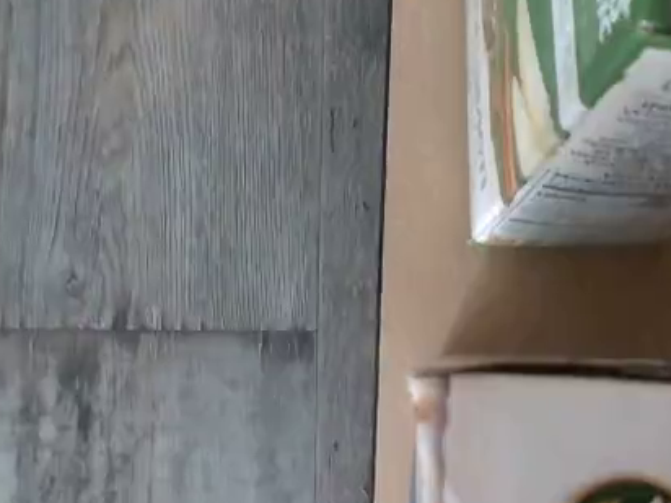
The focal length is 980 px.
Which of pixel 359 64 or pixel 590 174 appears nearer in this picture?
pixel 590 174

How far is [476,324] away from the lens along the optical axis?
0.319 m

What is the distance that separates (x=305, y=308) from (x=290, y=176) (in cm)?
5.6

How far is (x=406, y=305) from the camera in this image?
0.325 meters

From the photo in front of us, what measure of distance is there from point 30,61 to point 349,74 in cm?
13.4

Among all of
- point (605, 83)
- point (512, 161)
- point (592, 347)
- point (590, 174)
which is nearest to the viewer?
point (605, 83)

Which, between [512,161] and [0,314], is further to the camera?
[0,314]

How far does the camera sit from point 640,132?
0.162m

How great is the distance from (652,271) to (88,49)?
25.1 centimetres

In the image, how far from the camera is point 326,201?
1.345 feet

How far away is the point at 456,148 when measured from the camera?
32.7 centimetres

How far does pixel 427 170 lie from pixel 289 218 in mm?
97

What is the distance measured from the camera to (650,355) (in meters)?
0.312

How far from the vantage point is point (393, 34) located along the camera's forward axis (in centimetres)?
33.7

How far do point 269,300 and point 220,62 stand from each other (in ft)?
0.337

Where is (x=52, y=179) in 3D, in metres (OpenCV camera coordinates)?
(-0.116, -0.029, 0.419)

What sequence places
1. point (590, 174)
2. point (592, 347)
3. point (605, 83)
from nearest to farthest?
point (605, 83)
point (590, 174)
point (592, 347)

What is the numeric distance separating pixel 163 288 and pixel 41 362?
5.7 centimetres

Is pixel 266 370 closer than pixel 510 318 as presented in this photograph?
No

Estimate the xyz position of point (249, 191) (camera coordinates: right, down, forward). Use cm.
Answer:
(-3.5, -2.5, 41.3)

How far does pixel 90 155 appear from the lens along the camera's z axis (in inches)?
16.52

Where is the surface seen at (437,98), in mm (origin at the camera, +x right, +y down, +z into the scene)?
(34, -51, 330)

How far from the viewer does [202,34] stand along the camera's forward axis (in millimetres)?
424
